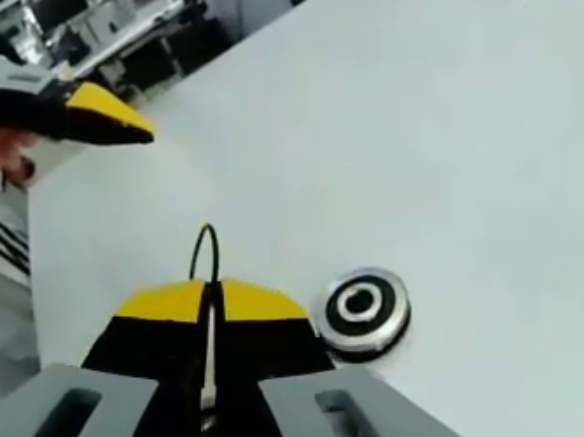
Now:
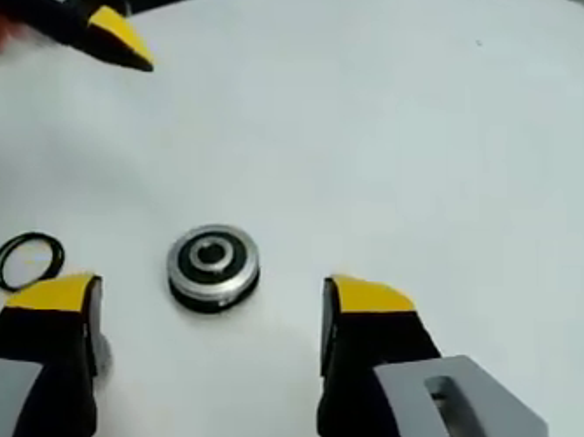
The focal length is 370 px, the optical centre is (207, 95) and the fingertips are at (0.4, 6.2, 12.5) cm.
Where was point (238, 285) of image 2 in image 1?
[393, 328]
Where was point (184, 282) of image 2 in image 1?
[337, 337]
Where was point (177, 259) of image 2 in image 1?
[325, 316]
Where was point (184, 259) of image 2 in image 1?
[333, 314]
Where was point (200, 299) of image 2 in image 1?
[357, 351]
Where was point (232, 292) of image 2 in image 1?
[388, 335]
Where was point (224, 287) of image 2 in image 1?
[379, 333]
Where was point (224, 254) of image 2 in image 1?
[373, 299]
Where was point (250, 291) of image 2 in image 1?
[404, 330]
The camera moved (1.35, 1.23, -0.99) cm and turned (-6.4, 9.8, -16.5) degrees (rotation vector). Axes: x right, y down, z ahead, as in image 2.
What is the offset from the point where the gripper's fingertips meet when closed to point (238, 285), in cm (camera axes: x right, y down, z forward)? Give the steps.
Same point in image 1: (393, 328)
Lens distortion: too large to triangulate
Depth ≈ 14.4 cm
Right of the camera ≈ 1.3 cm
Down from the camera ≈ 8.2 cm
Offset = (right, down, depth) - fingertips = (1.3, 8.2, 14.4) - (0.4, 6.2, 12.5) = (0.9, 2.0, 1.9) cm
Between the fingers? no
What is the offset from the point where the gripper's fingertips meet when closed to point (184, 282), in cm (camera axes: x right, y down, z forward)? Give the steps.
Same point in image 1: (337, 337)
Lens distortion: too large to triangulate
Depth ≈ 14.8 cm
Right of the camera ≈ -1.0 cm
Down from the camera ≈ 8.2 cm
Offset = (right, down, depth) - fingertips = (-1.0, 8.2, 14.8) - (0.4, 6.2, 12.5) = (-1.4, 2.0, 2.3) cm
Between the fingers? no
